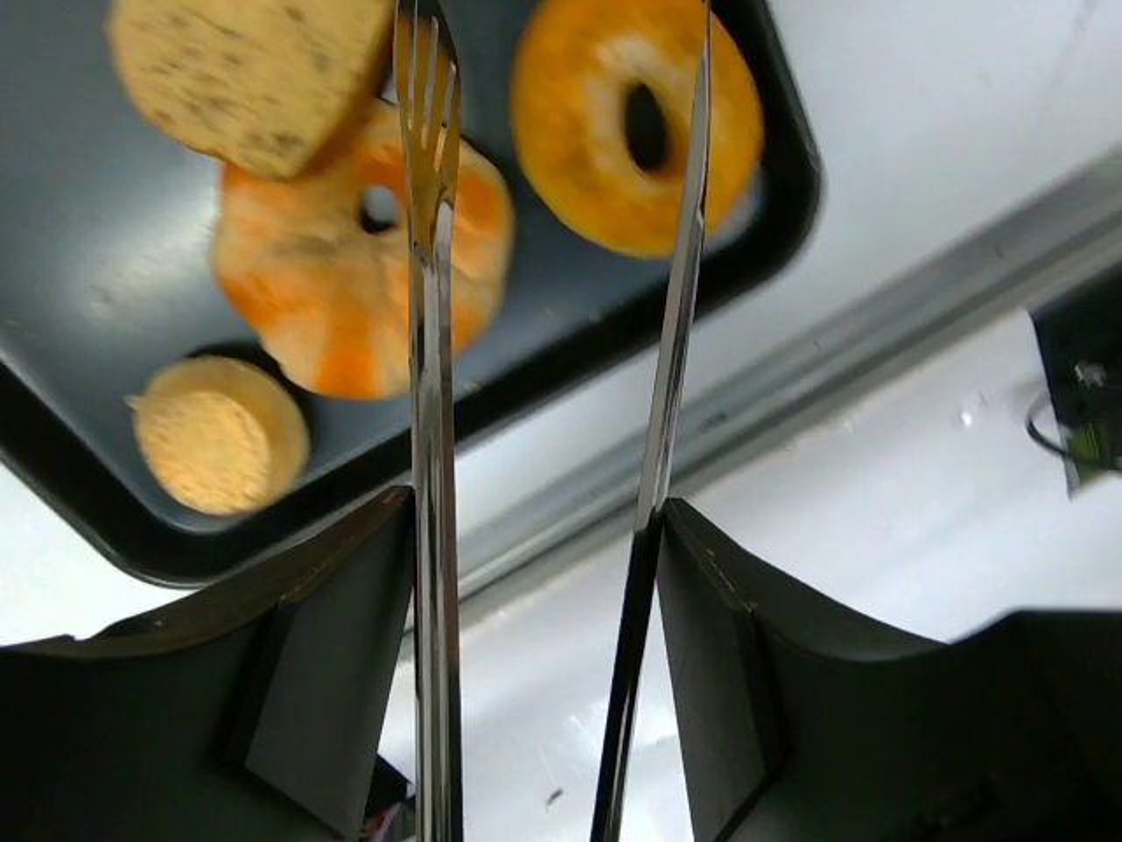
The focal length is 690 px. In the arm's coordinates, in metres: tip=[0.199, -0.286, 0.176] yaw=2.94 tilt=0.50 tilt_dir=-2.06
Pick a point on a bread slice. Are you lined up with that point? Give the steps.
Bread slice: at (251, 83)
Where the gripper would land: (491, 321)
Error right in the picture ≈ -0.073 m
Error up in the picture ≈ 0.089 m
Picture right, in the arm's axes = (cos(yaw), sin(yaw)) = (cos(2.94), sin(2.94)) = (-0.980, 0.200)
Picture up, in the arm's axes = (-sin(yaw), cos(yaw)) = (-0.200, -0.980)
Move = error right * picture right + error up * picture up = -0.073 * (-0.980, 0.200) + 0.089 * (-0.200, -0.980) = (0.054, -0.102) m
Target = tip + move = (0.199, -0.286) + (0.054, -0.102) = (0.253, -0.388) m
Distance to move = sqrt(0.054^2 + (-0.102)^2) = 0.115 m
Lined up (within 0.02 m)? 0.115 >= 0.02, so no
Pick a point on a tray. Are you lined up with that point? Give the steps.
Tray: at (111, 297)
Where the gripper would land: (491, 321)
Error right in the picture ≈ -0.150 m
Error up in the picture ≈ 0.015 m
Picture right, in the arm's axes = (cos(yaw), sin(yaw)) = (cos(2.94), sin(2.94)) = (-0.980, 0.200)
Picture up, in the arm's axes = (-sin(yaw), cos(yaw)) = (-0.200, -0.980)
Move = error right * picture right + error up * picture up = -0.150 * (-0.980, 0.200) + 0.015 * (-0.200, -0.980) = (0.144, -0.045) m
Target = tip + move = (0.199, -0.286) + (0.144, -0.045) = (0.343, -0.331) m
Distance to move = sqrt(0.144^2 + (-0.045)^2) = 0.151 m
Lined up (within 0.02 m)? 0.151 >= 0.02, so no
